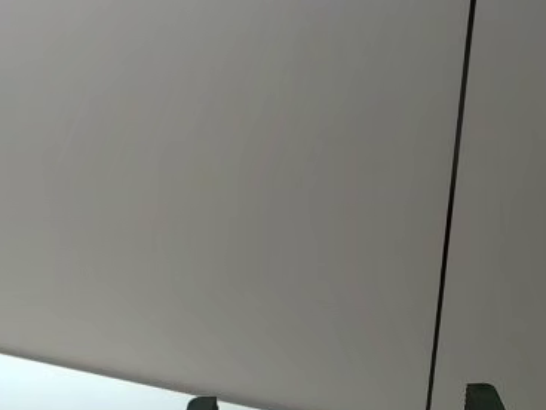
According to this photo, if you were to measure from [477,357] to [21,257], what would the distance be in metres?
0.489

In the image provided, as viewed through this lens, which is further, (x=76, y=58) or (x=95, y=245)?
(x=95, y=245)

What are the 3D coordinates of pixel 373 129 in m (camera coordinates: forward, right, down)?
(0.476, 0.082, -0.060)

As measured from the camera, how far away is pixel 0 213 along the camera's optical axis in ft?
2.128

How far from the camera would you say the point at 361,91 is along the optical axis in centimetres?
47.1

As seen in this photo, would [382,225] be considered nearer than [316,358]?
Yes

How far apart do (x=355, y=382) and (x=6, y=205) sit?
40.7 cm

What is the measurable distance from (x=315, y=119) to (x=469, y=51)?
0.434ft

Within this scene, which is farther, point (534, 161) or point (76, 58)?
point (76, 58)

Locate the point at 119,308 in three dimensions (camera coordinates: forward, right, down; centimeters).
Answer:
(63.3, -16.3, 11.1)

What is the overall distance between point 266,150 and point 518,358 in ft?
0.942

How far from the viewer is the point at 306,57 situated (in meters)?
0.479

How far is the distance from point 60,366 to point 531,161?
56.1 centimetres

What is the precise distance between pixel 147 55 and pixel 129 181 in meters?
0.121

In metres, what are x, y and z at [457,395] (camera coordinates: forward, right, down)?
(0.519, 0.172, 0.178)

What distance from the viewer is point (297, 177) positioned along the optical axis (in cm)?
51.3

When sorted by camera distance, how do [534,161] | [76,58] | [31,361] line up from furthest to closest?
1. [31,361]
2. [76,58]
3. [534,161]

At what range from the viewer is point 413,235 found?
490 mm

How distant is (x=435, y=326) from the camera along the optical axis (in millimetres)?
507

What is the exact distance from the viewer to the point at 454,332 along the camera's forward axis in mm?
502

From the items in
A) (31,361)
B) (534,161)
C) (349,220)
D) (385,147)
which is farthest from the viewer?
(31,361)

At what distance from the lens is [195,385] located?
0.630m

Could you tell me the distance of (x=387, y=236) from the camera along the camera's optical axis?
49.9 cm
